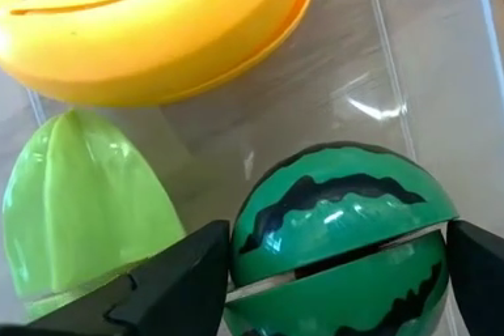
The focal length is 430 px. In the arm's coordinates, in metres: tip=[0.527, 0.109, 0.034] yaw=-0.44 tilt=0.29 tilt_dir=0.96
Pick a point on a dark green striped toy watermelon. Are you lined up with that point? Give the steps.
Dark green striped toy watermelon: pixel (338, 269)
Where the gripper would land: (347, 242)
Offset right in the image: about -0.005 m
Offset up in the image: about 0.000 m
Image right, in the arm's axes = (cos(yaw), sin(yaw)) = (cos(-0.44), sin(-0.44)) = (0.905, -0.426)
Image up, in the arm's axes = (-sin(yaw), cos(yaw)) = (0.426, 0.905)
Move = offset right * image right + offset up * image up = -0.005 * (0.905, -0.426) + 0.000 * (0.426, 0.905) = (-0.005, 0.002) m
Goal = tip + move = (0.527, 0.109) + (-0.005, 0.002) = (0.522, 0.111) m
Length of the move = sqrt((-0.005)^2 + 0.002^2) = 0.005 m
Lined up (within 0.02 m)? 0.005 < 0.02, so yes
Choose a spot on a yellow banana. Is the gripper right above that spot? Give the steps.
Yellow banana: pixel (147, 22)
Where the gripper would land: (347, 242)
Offset right in the image: about -0.049 m
Offset up in the image: about 0.054 m
Image right, in the arm's axes = (cos(yaw), sin(yaw)) = (cos(-0.44), sin(-0.44)) = (0.905, -0.426)
Image up, in the arm's axes = (-sin(yaw), cos(yaw)) = (0.426, 0.905)
Move = offset right * image right + offset up * image up = -0.049 * (0.905, -0.426) + 0.054 * (0.426, 0.905) = (-0.021, 0.070) m
Goal = tip + move = (0.527, 0.109) + (-0.021, 0.070) = (0.506, 0.179) m
Length of the move = sqrt((-0.021)^2 + 0.070^2) = 0.073 m
Lined up (within 0.02 m)? 0.073 >= 0.02, so no
